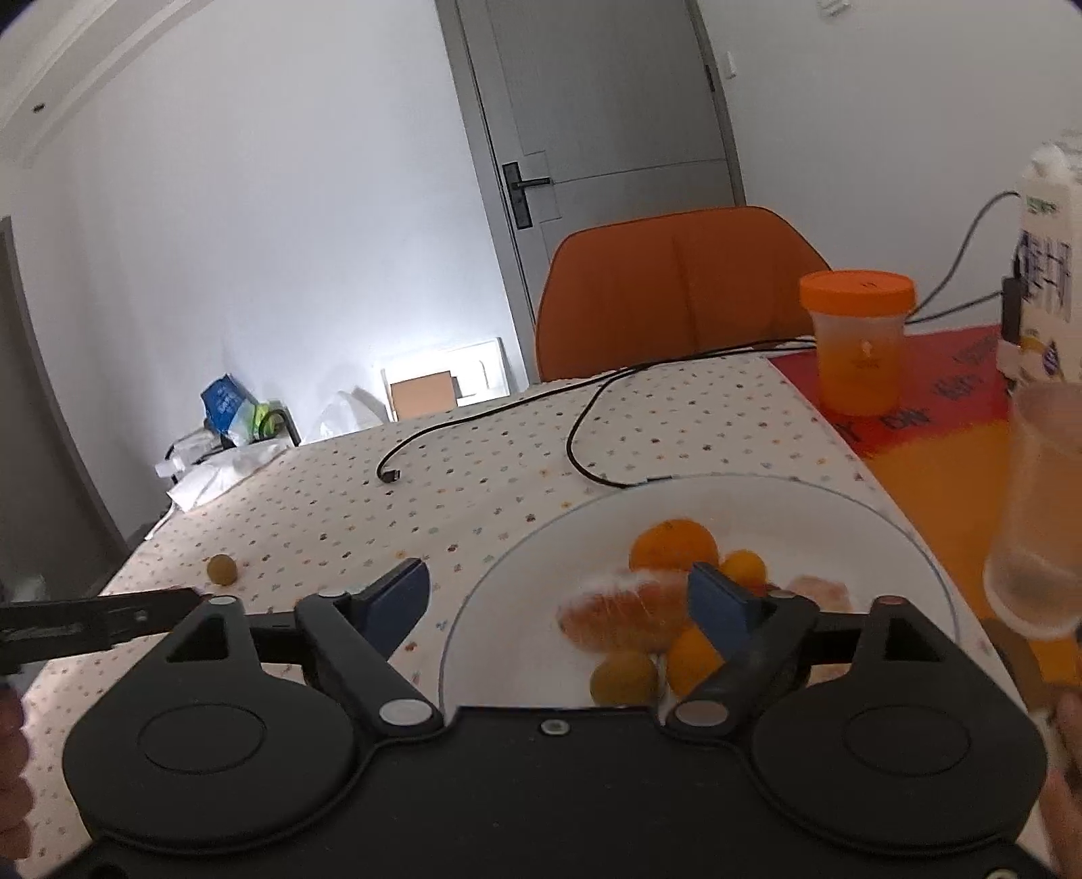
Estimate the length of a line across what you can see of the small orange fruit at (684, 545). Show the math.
Physical size ≈ 4.0 cm
Endpoints: (633, 545), (716, 545)
Size in the image = 716 − 633 = 83 px
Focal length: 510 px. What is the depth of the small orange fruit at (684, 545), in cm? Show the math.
Depth = focal length × physical size / size in the image = 510 × 4.0 / 83 = 24.6 cm
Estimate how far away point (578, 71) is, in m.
1.357
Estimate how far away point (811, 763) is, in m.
0.044
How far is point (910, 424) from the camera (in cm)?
33.8
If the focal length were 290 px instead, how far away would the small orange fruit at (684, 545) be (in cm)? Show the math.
Depth = focal length × physical size / size in the image = 290 × 4.0 / 83 = 14.0 cm
